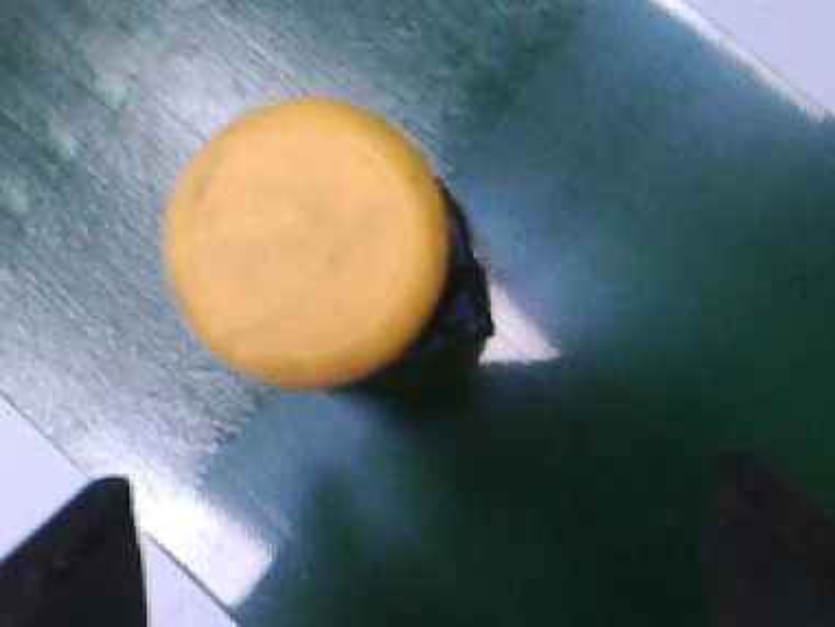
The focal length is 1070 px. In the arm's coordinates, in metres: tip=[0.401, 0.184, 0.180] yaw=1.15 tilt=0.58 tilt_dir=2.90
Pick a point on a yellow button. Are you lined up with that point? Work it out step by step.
Yellow button: pixel (305, 215)
Going straight down, the gripper lands at: (484, 521)
Error right in the picture ≈ -0.017 m
Error up in the picture ≈ 0.041 m
Picture right, in the arm's axes = (cos(yaw), sin(yaw)) = (cos(1.15), sin(1.15)) = (0.408, 0.913)
Picture up, in the arm's axes = (-sin(yaw), cos(yaw)) = (-0.913, 0.408)
Move = error right · picture right + error up · picture up = -0.017 · (0.408, 0.913) + 0.041 · (-0.913, 0.408) = (-0.044, 0.001) m
Goal = tip + move = (0.401, 0.184) + (-0.044, 0.001) = (0.357, 0.185) m
Length of the move = √((-0.044)² + 0.001²) = 0.044 m
Lined up (within 0.02 m)? 0.044 ≥ 0.02, so no
